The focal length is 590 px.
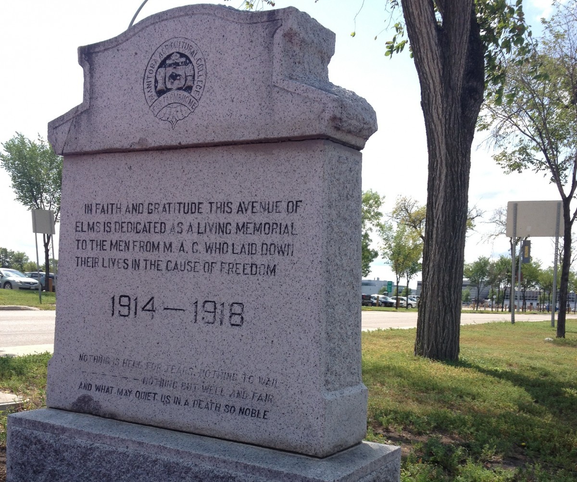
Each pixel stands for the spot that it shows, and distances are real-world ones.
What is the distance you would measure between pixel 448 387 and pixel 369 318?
729 inches

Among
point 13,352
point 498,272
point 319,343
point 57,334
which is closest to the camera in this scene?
point 319,343

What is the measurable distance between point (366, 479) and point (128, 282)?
79.0 inches

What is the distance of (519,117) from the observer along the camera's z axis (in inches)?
709

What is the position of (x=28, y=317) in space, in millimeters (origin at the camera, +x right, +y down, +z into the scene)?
(-7287, 2140, 16562)

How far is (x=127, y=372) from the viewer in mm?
3998

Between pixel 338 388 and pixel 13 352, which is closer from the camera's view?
pixel 338 388

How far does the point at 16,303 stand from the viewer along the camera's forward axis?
2097 cm

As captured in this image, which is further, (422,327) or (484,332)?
(484,332)

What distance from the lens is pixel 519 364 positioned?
1010 cm

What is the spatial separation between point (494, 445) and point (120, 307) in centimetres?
337

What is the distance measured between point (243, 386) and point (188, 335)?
0.52m

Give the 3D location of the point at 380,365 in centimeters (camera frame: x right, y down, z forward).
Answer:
(135, 183, 870)

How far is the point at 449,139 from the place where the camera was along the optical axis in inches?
376

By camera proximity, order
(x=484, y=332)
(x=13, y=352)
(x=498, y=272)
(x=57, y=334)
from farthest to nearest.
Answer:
(x=498, y=272) → (x=484, y=332) → (x=13, y=352) → (x=57, y=334)

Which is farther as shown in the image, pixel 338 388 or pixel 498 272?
pixel 498 272

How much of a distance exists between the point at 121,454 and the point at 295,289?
1493 mm

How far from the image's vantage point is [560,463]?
16.0 ft

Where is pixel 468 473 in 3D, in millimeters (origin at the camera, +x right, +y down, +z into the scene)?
(1319, 1702, 4336)

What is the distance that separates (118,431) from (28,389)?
3.26 metres

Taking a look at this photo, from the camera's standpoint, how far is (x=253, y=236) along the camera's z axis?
3.60m

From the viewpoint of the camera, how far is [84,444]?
12.3 ft

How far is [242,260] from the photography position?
3625 millimetres
